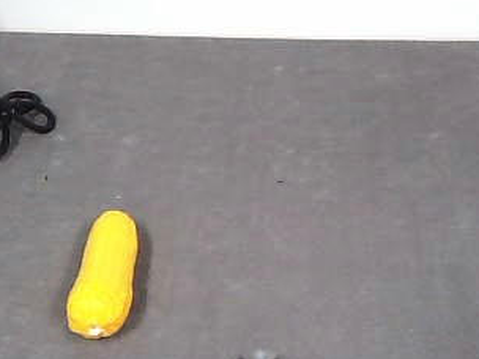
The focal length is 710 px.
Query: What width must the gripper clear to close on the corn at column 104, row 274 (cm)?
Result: Looks like 4.5 centimetres.
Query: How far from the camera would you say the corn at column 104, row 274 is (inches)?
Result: 21.0 inches.
